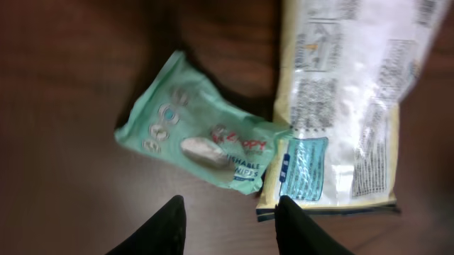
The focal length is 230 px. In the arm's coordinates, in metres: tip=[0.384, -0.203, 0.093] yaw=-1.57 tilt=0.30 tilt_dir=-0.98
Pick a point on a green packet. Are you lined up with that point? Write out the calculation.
Green packet: at (186, 128)
Spot straight below the gripper: (202, 150)
Error right in the image: about -0.010 m
Error up in the image: about 0.015 m
Image right, in the arm's axes = (cos(yaw), sin(yaw)) = (cos(-1.57), sin(-1.57)) = (0.001, -1.000)
Image up, in the arm's axes = (-sin(yaw), cos(yaw)) = (1.000, 0.001)
Move = error right * image right + error up * image up = -0.010 * (0.001, -1.000) + 0.015 * (1.000, 0.001) = (0.015, 0.010) m
Target = tip + move = (0.384, -0.203) + (0.015, 0.010) = (0.399, -0.193) m
Length of the move = sqrt(0.015^2 + 0.010^2) = 0.018 m
Lined up (within 0.02 m)? 0.018 < 0.02, so yes
